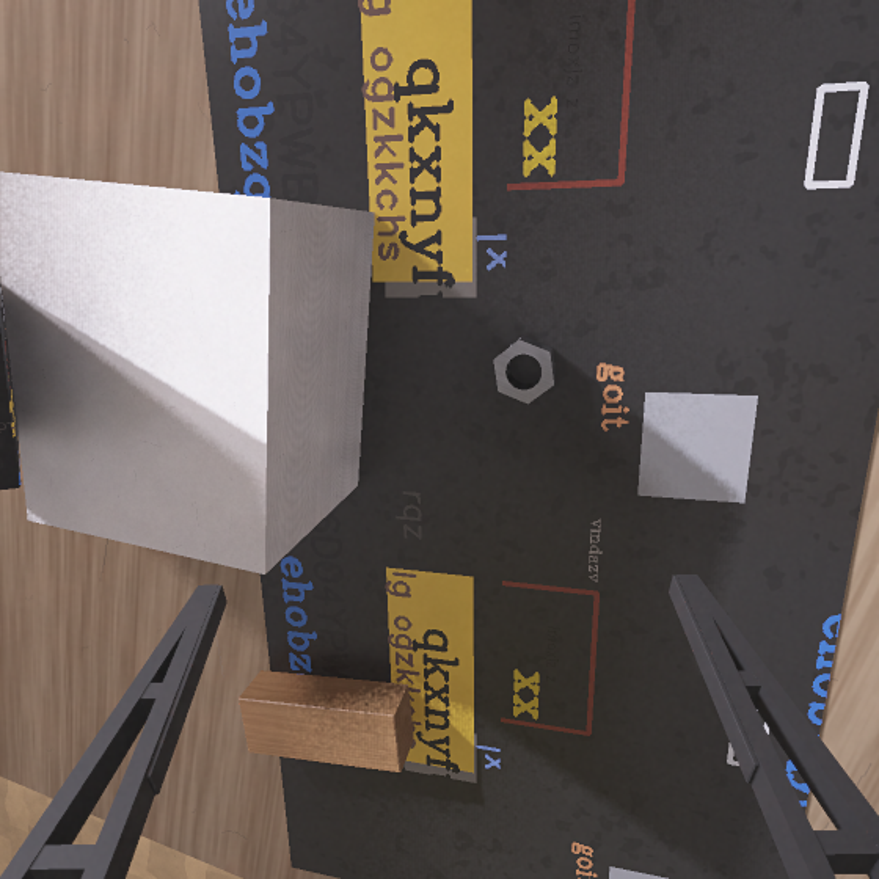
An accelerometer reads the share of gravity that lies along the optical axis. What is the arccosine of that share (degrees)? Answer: 22
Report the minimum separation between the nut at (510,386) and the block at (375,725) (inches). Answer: 5.4
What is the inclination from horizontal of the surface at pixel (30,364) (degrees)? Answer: 0
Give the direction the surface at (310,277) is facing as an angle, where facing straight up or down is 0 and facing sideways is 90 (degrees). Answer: 90
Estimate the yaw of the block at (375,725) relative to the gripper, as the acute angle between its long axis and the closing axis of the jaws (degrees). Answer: 3
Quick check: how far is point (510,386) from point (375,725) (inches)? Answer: 5.9
